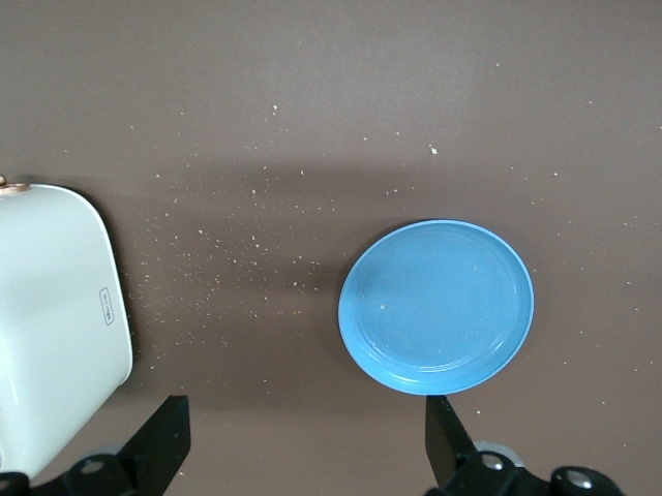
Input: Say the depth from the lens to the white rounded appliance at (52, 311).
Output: 31.6 centimetres
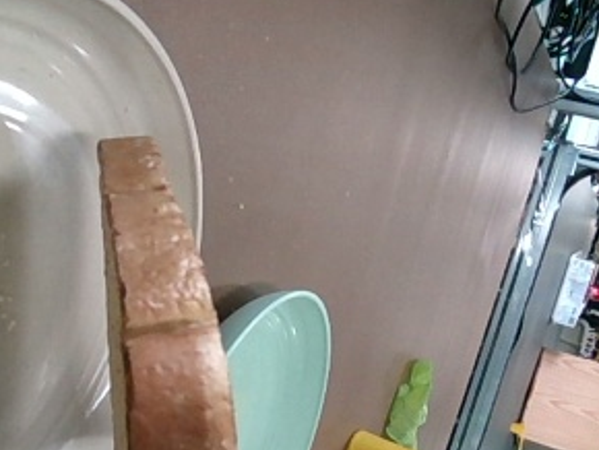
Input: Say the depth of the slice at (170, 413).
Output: 12.2 centimetres
